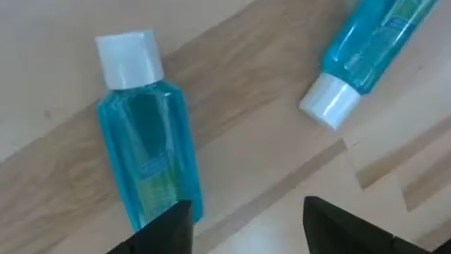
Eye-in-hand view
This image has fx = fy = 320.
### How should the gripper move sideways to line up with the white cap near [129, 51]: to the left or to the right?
left

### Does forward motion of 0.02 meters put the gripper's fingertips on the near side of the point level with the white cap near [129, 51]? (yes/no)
Yes

